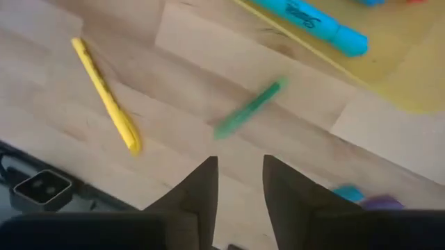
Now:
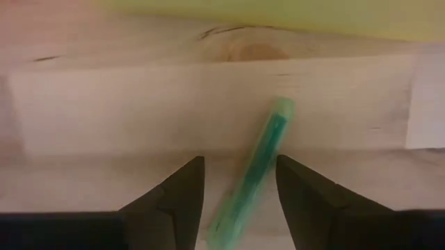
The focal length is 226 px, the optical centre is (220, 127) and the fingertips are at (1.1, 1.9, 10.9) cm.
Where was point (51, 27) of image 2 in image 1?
out of view
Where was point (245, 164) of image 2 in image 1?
[251, 99]
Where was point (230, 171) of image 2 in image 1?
[242, 100]
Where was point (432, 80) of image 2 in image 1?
[357, 106]
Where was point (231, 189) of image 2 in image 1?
[238, 108]
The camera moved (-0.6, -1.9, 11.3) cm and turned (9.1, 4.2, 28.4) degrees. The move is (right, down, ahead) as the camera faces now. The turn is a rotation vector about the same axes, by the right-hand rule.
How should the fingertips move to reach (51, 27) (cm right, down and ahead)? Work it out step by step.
Same point in image 1: out of view, so can't triangulate
Depth by eye ≈ 10.2 cm
Right of the camera ≈ -7.8 cm
Down from the camera ≈ -4.6 cm
Offset = (right, down, depth) - fingertips = (-7.8, -4.6, 10.2) - (1.1, 1.9, 10.9) = (-8.9, -6.5, -0.7) cm
Is that point where the fingertips would close? no
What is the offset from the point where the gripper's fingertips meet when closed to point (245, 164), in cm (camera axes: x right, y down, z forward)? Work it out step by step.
Same point in image 1: (251, 99)
Lens distortion: small
Without the rotation = (251, 99) rotated by (-9.1, -4.2, -28.4) degrees = (227, 126)
Disparity in y = 126 - 164 = -38 px
Pixels from centre = 126 - 127 = -1 px
Depth = (focal length × move down - pixels from centre × move ahead) / disparity = (226 × (-1.9) - (-1) × 11.3) / (-38) = (-429.4 - (-11.3)) / (-38) = -418.1 / (-38) = 11.0 cm
Right of the camera = (x - centre x) × depth / focal length = (245 - 220) × 11.0 / 226 = 1.2 cm
Down from the camera = (y - centre y) × depth / focal length = (164 - 127) × 11.0 / 226 = 1.8 cm
Offset = (right, down, depth) - fingertips = (1.2, 1.8, 11.0) - (1.1, 1.9, 10.9) = (0.1, -0.1, 0.1) cm
Is that point where the fingertips would close? yes
